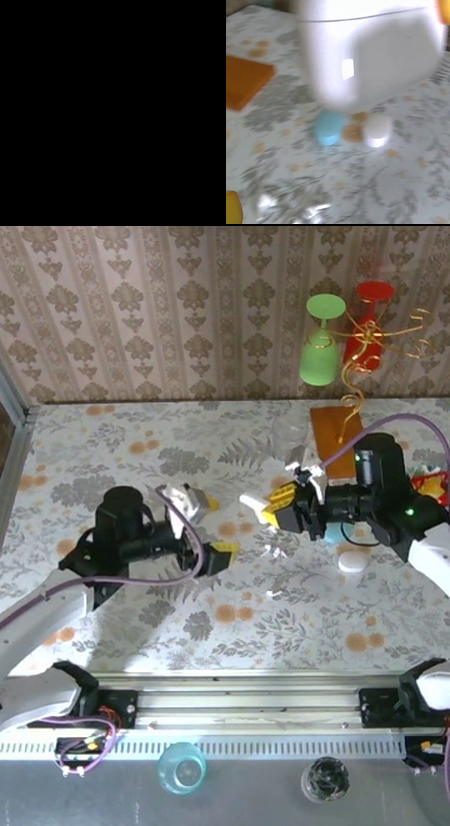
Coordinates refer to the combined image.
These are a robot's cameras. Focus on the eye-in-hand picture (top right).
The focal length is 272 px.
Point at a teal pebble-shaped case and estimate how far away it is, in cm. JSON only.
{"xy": [329, 129], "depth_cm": 39.7}
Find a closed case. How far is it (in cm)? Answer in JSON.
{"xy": [363, 33], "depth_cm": 7.1}
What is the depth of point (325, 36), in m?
0.067
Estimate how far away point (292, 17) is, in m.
0.734
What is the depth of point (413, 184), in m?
0.367
